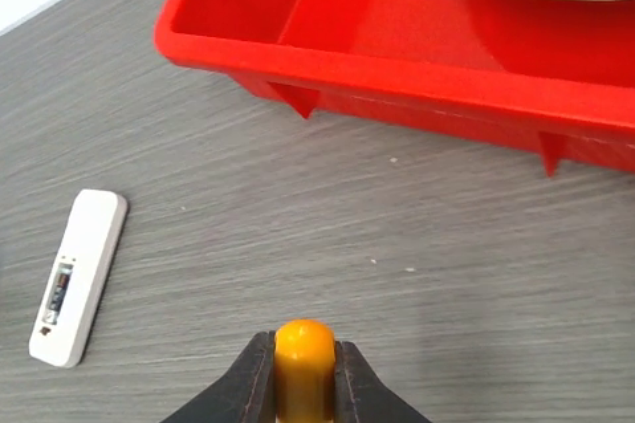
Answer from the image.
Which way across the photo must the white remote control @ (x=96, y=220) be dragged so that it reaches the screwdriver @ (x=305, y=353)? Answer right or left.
Right.
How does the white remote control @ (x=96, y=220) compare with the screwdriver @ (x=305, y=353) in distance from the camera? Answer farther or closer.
Farther.
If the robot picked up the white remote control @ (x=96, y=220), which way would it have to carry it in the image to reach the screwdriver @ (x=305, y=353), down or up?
Down.
